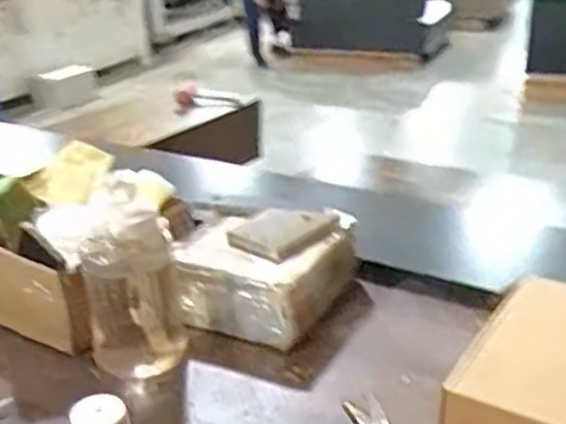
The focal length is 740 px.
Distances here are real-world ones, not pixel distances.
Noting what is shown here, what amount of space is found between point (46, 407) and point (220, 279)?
0.259 meters

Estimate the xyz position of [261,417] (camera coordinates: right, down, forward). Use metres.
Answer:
(-0.024, 0.229, 0.805)

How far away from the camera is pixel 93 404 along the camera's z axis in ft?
1.706

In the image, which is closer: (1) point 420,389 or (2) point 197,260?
(1) point 420,389

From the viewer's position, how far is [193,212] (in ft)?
3.489

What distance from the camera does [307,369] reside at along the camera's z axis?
88.7cm

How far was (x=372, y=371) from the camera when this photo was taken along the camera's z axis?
2.818 ft

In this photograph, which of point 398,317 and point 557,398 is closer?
point 557,398

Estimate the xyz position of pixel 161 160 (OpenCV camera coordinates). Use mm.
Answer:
(-243, -102, 1482)

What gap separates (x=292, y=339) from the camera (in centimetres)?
92.8

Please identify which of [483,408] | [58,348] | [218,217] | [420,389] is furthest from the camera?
[218,217]

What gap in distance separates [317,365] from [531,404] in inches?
10.03

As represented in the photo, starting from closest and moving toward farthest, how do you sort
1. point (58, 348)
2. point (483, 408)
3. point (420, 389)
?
point (483, 408), point (420, 389), point (58, 348)

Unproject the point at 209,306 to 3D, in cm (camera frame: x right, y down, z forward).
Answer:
(-9.5, 12.2, 94.2)

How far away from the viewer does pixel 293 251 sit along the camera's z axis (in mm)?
949

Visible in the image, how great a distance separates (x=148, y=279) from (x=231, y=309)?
0.425 feet

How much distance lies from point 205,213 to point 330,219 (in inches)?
7.16

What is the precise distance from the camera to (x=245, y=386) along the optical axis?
2.813 feet

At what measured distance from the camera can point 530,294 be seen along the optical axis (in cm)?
79.6

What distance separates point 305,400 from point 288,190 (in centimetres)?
59.9

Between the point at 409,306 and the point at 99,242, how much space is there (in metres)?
0.412

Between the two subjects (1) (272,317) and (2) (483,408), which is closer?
(2) (483,408)

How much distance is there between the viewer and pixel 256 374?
0.891m
